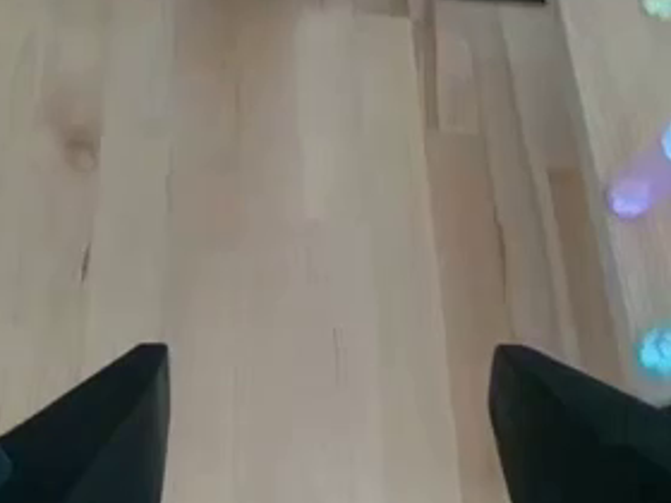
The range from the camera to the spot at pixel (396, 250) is 551 mm.
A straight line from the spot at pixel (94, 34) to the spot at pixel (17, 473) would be 556 mm long.
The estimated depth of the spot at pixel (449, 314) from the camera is 540 mm.
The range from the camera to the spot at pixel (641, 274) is 407 mm.
